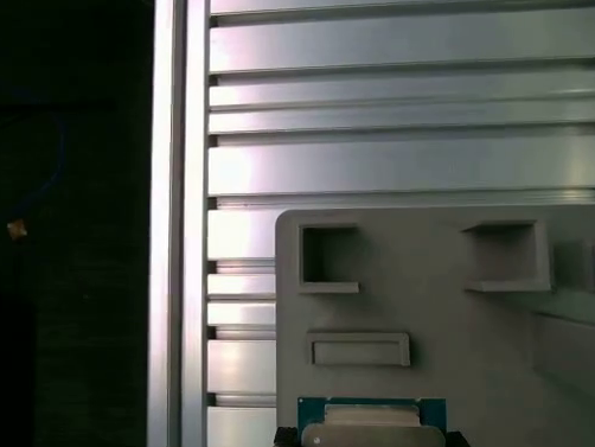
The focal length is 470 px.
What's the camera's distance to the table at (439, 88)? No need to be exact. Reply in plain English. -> I'd say 286 mm.
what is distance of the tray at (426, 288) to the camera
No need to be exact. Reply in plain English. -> The tray at (426, 288) sits about 276 mm away.
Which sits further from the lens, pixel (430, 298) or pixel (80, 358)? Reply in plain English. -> Pixel (80, 358) lies farther out.
